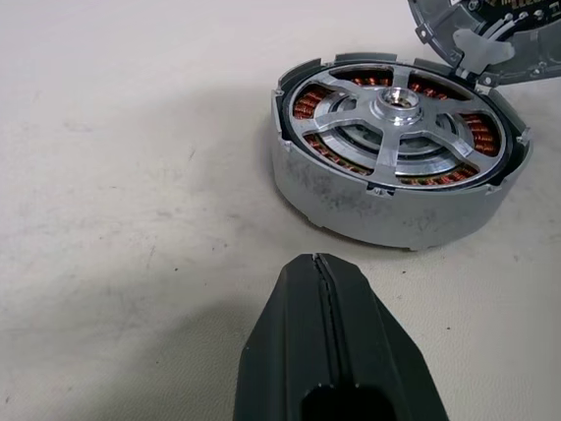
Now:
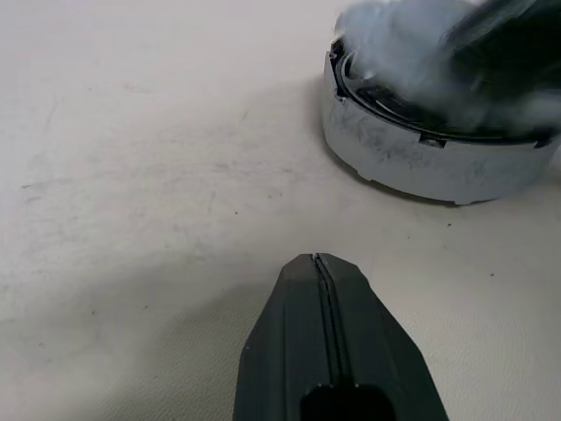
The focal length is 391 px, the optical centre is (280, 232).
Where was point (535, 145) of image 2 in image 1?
[487, 191]
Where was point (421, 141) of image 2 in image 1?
[369, 190]
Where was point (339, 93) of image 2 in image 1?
[284, 137]
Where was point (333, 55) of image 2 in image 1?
[280, 92]
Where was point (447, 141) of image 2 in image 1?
[395, 191]
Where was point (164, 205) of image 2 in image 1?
[99, 263]
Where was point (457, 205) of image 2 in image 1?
[412, 250]
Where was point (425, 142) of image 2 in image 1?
[373, 191]
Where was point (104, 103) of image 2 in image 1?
[41, 145]
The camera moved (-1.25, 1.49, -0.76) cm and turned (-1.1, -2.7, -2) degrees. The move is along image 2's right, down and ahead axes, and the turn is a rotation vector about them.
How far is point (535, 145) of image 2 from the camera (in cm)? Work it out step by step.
Same point in image 1: (487, 191)
Lens distortion: small
With the camera's turn undone = (487, 191) rotated by (1.1, 2.7, 2) degrees = (513, 190)
Disparity in y = 190 − 145 = 45 px
Pixels from centre = 190 − 232 = -42 px
Depth = (focal length × move down − pixels from centre × move ahead) ÷ disparity = (391 × 1.49 − (-42) × (-0.76)) ÷ 45 = (582.59 − 31.92) ÷ 45 = 550.67 ÷ 45 = 12.2 cm
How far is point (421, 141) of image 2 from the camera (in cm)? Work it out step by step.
Same point in image 1: (369, 190)
Lens distortion: small
With the camera's turn undone = (369, 190) rotated by (1.1, 2.7, 2) degrees = (390, 185)
Disparity in y = 185 − 141 = 44 px
Pixels from centre = 185 − 232 = -47 px
Depth = (focal length × move down − pixels from centre × move ahead) ÷ disparity = (391 × 1.49 − (-47) × (-0.76)) ÷ 44 = (582.59 − 35.72) ÷ 44 = 546.87 ÷ 44 = 12.4 cm
